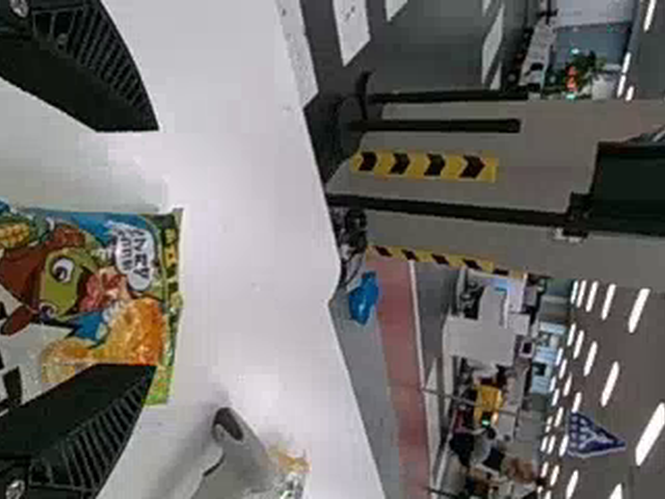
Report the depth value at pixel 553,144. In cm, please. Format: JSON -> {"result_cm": 232.6}
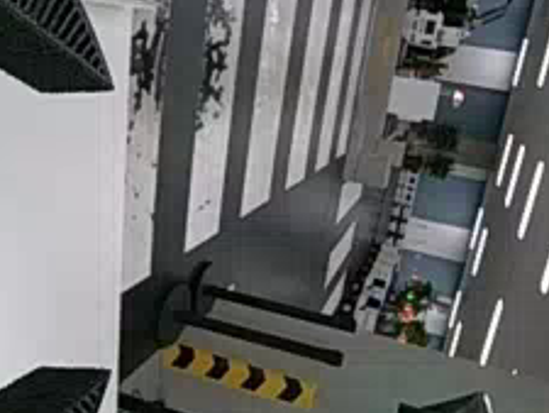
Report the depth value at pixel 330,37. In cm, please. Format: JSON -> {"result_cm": 455.2}
